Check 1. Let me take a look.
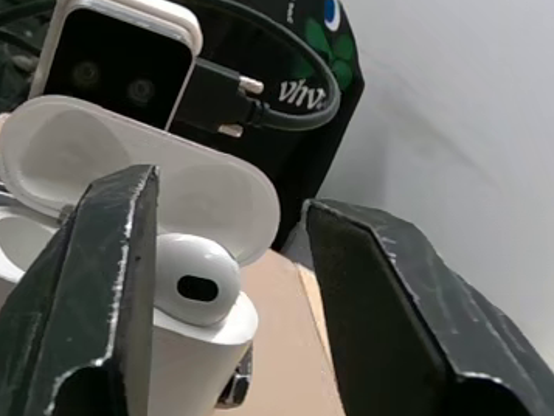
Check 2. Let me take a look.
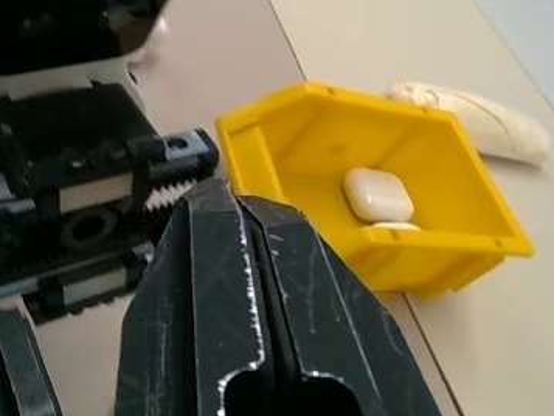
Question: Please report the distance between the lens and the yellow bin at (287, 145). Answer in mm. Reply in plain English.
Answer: The yellow bin at (287, 145) lies at roughly 412 mm from the camera.

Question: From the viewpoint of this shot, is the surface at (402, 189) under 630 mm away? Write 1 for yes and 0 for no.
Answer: 1

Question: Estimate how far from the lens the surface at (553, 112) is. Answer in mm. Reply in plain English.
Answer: The depth of the surface at (553, 112) is 740 mm.

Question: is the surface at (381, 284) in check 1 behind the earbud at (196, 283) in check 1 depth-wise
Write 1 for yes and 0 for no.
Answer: 0

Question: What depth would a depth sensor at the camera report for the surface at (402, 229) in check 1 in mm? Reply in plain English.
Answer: The image puts the surface at (402, 229) in check 1 at a depth of 80 mm.

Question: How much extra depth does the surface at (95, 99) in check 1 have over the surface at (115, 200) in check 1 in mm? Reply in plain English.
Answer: The difference in camera distance, the surface at (95, 99) in check 1 minus the surface at (115, 200) in check 1, is 108 mm.

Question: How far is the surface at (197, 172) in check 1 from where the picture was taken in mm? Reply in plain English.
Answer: The surface at (197, 172) in check 1 has a depth from the camera of 175 mm.

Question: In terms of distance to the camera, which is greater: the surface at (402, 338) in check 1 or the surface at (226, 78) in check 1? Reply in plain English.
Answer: Depth comparison of the surface at (402, 338) in check 1 and the surface at (226, 78) in check 1: the farther is the surface at (226, 78) in check 1.

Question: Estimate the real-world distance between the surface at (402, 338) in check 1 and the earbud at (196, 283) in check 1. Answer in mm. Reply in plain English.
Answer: Straight-line distance, the surface at (402, 338) in check 1 to the earbud at (196, 283) in check 1: 81 mm.

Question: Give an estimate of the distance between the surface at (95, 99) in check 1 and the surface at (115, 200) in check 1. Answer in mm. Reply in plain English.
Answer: A straight line from the surface at (95, 99) in check 1 to the surface at (115, 200) in check 1 would be 119 mm long.

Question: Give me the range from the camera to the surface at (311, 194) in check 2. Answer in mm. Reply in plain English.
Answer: The surface at (311, 194) in check 2 has a depth from the camera of 435 mm.

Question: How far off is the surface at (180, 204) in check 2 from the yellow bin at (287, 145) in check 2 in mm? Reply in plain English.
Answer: A straight line from the yellow bin at (287, 145) in check 2 to the surface at (180, 204) in check 2 would be 331 mm long.

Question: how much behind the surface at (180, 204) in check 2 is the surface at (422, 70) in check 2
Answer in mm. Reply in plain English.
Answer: Depth-wise, the surface at (422, 70) in check 2 exceeds the surface at (180, 204) in check 2 by 553 mm.

